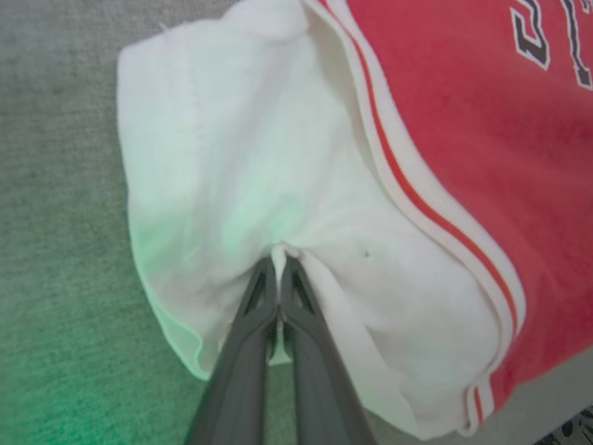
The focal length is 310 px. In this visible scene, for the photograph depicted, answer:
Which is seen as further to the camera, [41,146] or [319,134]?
[319,134]

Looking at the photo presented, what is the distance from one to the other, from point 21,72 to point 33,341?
63 millimetres

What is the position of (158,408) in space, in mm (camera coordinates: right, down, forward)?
(-36, 48, 78)

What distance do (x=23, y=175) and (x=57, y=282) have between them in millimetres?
26

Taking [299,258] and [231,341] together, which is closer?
[231,341]

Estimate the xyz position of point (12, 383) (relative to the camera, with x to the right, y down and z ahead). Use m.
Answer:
(-0.065, 0.037, 0.066)

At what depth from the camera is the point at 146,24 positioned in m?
0.075

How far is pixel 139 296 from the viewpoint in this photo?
0.242ft

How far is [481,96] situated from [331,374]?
118 millimetres

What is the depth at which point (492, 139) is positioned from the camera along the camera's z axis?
0.409 feet

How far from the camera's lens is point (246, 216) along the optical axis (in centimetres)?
8.6

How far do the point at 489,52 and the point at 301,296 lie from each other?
0.122 meters

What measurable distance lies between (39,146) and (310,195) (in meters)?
0.070

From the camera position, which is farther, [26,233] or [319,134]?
[319,134]

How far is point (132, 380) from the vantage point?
2.94 inches

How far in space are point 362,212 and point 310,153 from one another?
2.6cm

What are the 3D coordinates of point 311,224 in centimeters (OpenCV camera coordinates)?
(0.5, 0.1, 9.5)

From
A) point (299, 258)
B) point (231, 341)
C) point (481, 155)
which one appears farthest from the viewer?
point (481, 155)

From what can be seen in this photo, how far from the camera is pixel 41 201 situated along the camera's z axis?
6.8cm

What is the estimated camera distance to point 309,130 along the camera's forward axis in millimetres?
94

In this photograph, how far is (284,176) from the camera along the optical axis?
91 mm

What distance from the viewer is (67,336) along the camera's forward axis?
0.228ft

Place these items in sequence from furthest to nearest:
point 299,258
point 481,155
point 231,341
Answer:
1. point 481,155
2. point 299,258
3. point 231,341
